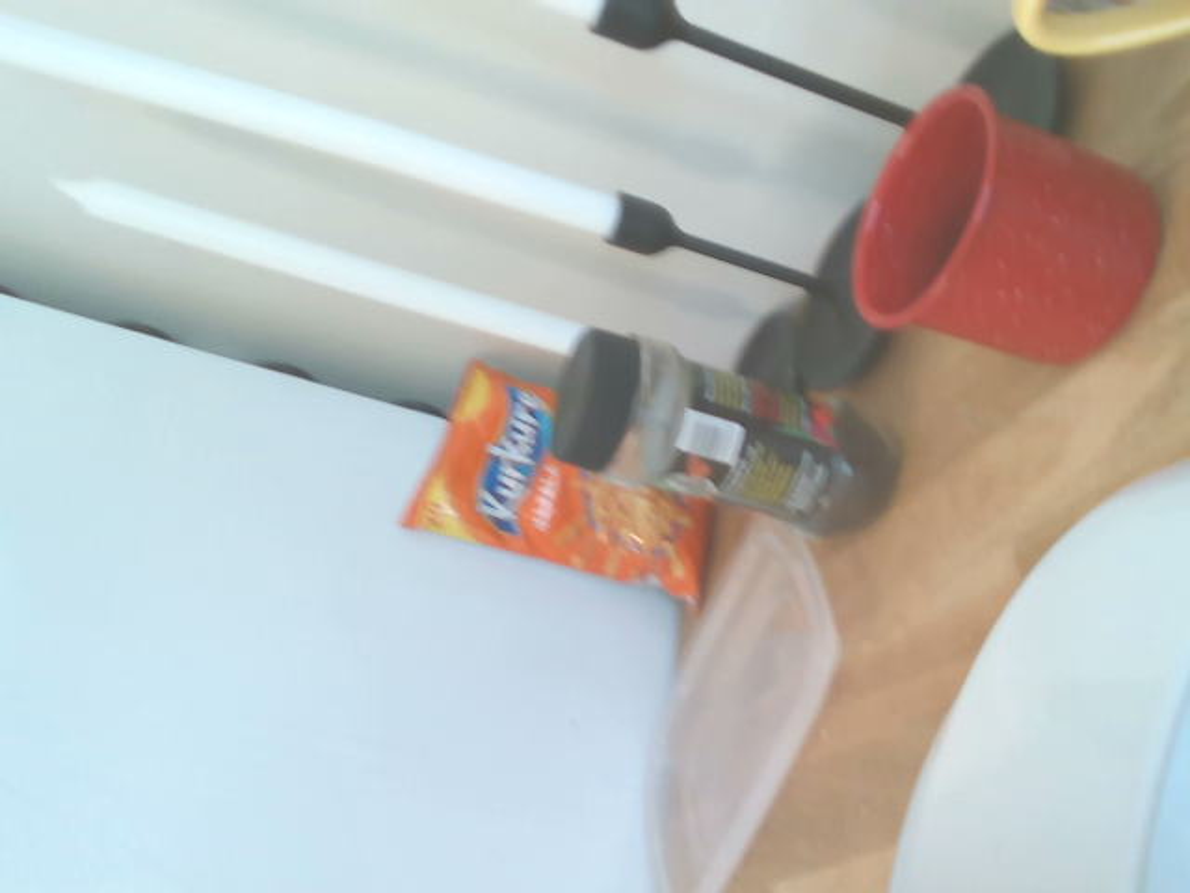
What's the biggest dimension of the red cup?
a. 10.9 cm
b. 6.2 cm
a
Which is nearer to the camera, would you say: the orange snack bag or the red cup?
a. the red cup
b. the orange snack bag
a
